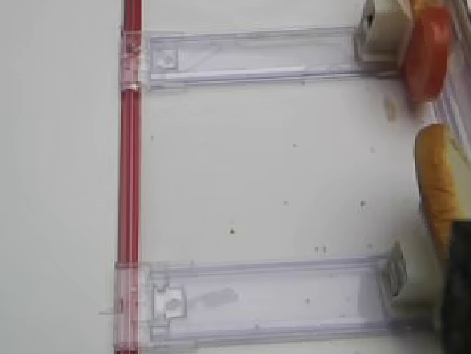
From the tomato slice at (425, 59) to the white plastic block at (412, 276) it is four inches.
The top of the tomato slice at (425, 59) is two inches above the table.
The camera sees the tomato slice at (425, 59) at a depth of fourteen inches.
